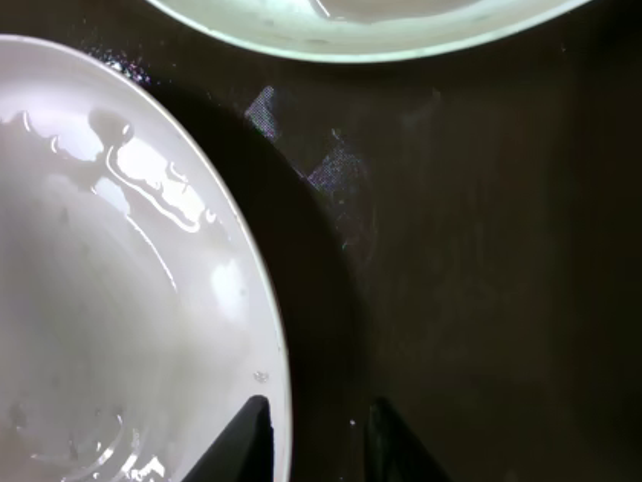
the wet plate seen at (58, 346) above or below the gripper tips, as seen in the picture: above
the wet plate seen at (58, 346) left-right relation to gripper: left
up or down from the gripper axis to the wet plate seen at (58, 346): down
